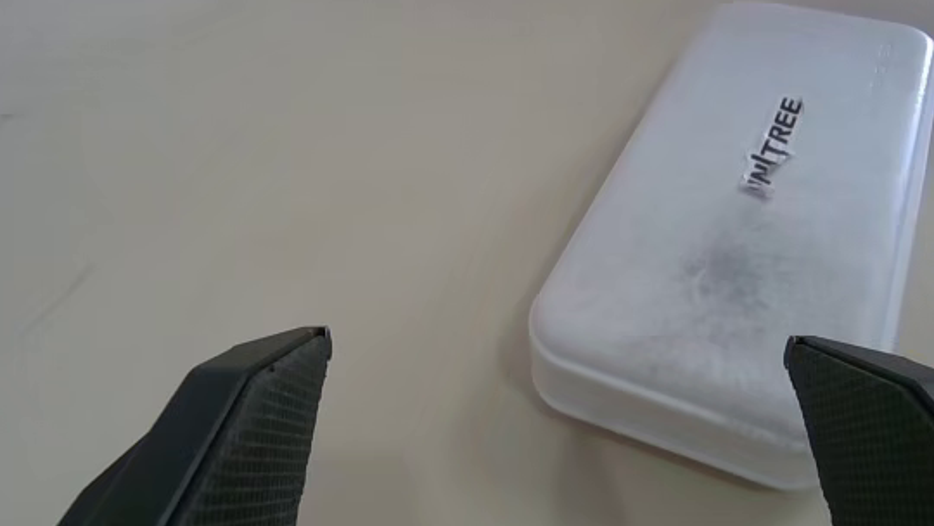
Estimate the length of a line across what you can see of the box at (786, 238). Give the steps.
Actual span: about 7.2 cm
Endpoints: (609, 175), (905, 281)
Apparent span = sqrt((905 - 609)^2 + (281 - 175)^2) = 314 px
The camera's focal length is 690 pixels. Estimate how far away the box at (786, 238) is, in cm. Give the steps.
Depth = focal length * actual span / apparent span = 690 * 7.2 / 314 = 15.8 cm
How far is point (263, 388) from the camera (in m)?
0.075
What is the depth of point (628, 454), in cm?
15.8
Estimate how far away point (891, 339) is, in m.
0.147
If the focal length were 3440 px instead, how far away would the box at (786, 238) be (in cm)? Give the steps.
Depth = focal length * actual span / apparent span = 3440 * 7.2 / 314 = 78.9 cm
